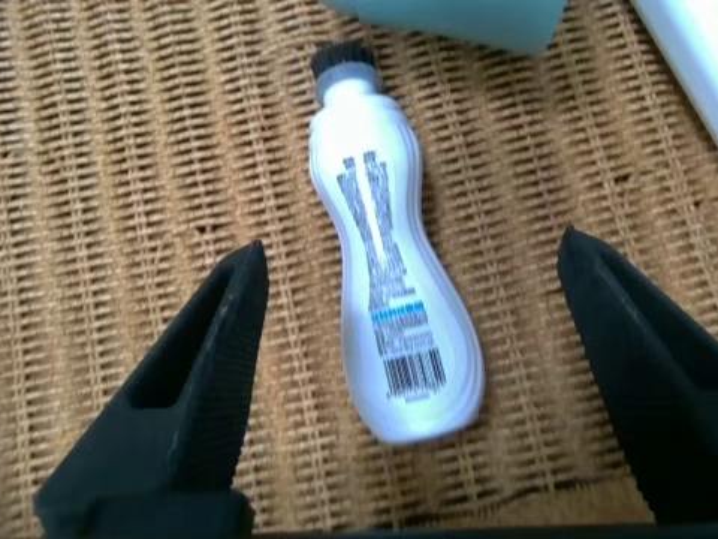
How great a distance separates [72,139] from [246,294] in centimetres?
16.0

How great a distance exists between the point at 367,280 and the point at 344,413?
0.060 metres

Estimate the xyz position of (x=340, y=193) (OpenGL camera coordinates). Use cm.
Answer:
(-0.6, 2.7, -17.2)

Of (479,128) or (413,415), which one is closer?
(413,415)

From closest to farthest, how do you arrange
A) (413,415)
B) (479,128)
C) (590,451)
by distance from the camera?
1. (413,415)
2. (590,451)
3. (479,128)

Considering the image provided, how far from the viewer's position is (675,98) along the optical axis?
0.202 metres

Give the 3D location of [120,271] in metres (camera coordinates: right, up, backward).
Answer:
(-0.100, -0.001, -0.205)

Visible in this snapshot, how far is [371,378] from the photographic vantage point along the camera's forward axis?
15.9 centimetres

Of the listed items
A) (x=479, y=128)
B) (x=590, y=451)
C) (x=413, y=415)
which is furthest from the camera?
(x=479, y=128)

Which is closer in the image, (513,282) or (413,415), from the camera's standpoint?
(413,415)

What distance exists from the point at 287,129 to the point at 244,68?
3.5cm

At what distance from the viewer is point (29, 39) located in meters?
0.220

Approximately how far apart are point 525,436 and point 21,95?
0.852 feet

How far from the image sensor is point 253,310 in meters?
0.110

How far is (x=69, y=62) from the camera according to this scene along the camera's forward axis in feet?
0.714

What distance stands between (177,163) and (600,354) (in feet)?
0.593

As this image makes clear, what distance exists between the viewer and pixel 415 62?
8.30 inches

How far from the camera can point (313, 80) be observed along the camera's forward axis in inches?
8.37

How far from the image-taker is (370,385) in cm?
15.8

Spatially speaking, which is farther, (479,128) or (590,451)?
(479,128)

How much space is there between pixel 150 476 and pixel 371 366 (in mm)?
101

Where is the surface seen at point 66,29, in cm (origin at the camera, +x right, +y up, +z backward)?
(-13.2, 10.8, -22.0)

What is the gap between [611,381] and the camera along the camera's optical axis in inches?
3.84
